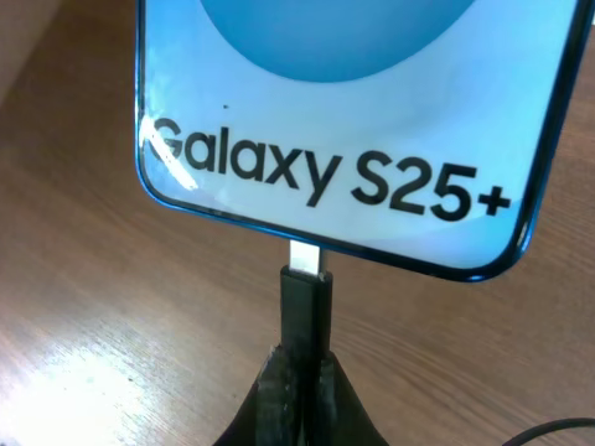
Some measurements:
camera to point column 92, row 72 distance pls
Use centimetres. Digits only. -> 64.9
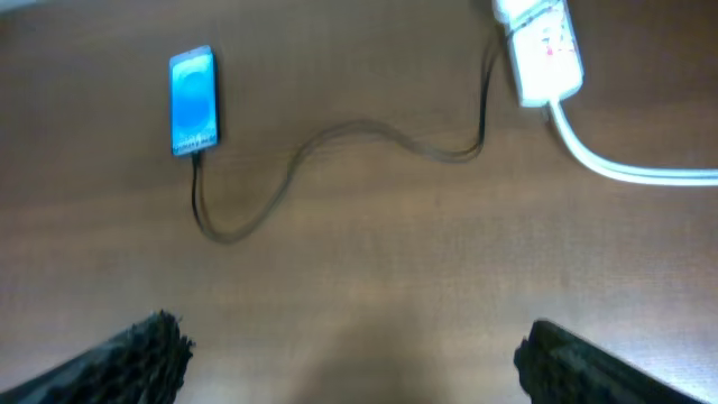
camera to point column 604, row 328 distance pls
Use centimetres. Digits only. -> 34.7
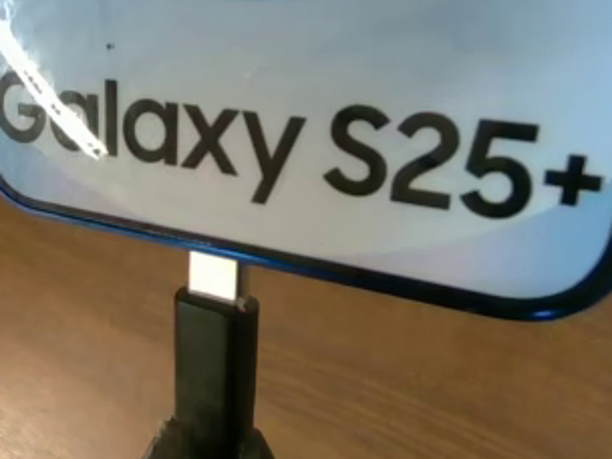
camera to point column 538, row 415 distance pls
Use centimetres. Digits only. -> 38.8
